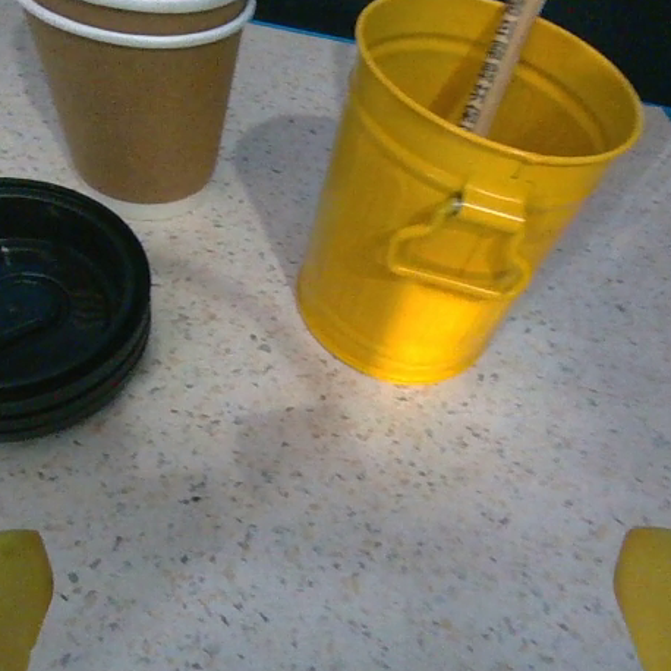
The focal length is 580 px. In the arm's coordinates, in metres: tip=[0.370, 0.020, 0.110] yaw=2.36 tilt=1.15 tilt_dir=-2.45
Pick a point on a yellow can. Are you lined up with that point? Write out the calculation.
Yellow can: at (440, 220)
Spot straight below the gripper: (263, 668)
Offset right in the image ≈ 0.034 m
Offset up in the image ≈ 0.100 m
Image right, in the arm's axes = (cos(yaw), sin(yaw)) = (cos(2.36), sin(2.36)) = (-0.710, 0.704)
Image up, in the arm's axes = (-sin(yaw), cos(yaw)) = (-0.704, -0.710)
Move = offset right × image right + offset up × image up = 0.034 × (-0.710, 0.704) + 0.100 × (-0.704, -0.710) = (-0.095, -0.047) m
Goal = tip + move = (0.370, 0.020) + (-0.095, -0.047) = (0.275, -0.027) m
Distance to move = √((-0.095)² + (-0.047)²) = 0.106 m
Lined up (within 0.02 m)? 0.106 ≥ 0.02, so no
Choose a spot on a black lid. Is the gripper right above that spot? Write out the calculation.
Black lid: at (0, 289)
Spot straight below the gripper: (263, 668)
Offset right in the image ≈ -0.101 m
Offset up in the image ≈ 0.107 m
Image right, in the arm's axes = (cos(yaw), sin(yaw)) = (cos(2.36), sin(2.36)) = (-0.710, 0.704)
Image up, in the arm's axes = (-sin(yaw), cos(yaw)) = (-0.704, -0.710)
Move = offset right × image right + offset up × image up = -0.101 × (-0.710, 0.704) + 0.107 × (-0.704, -0.710) = (-0.004, -0.147) m
Goal = tip + move = (0.370, 0.020) + (-0.004, -0.147) = (0.366, -0.127) m
Distance to move = √((-0.004)² + (-0.147)²) = 0.147 m
Lined up (within 0.02 m)? 0.147 ≥ 0.02, so no
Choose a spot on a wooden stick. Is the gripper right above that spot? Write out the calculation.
Wooden stick: at (512, 47)
Spot straight below the gripper: (263, 668)
Offset right in the image ≈ 0.064 m
Offset up in the image ≈ 0.177 m
Image right, in the arm's axes = (cos(yaw), sin(yaw)) = (cos(2.36), sin(2.36)) = (-0.710, 0.704)
Image up, in the arm's axes = (-sin(yaw), cos(yaw)) = (-0.704, -0.710)
Move = offset right × image right + offset up × image up = 0.064 × (-0.710, 0.704) + 0.177 × (-0.704, -0.710) = (-0.170, -0.081) m
Goal = tip + move = (0.370, 0.020) + (-0.170, -0.081) = (0.200, -0.061) m
Distance to move = √((-0.170)² + (-0.081)²) = 0.188 m
Lined up (within 0.02 m)? 0.188 ≥ 0.02, so no
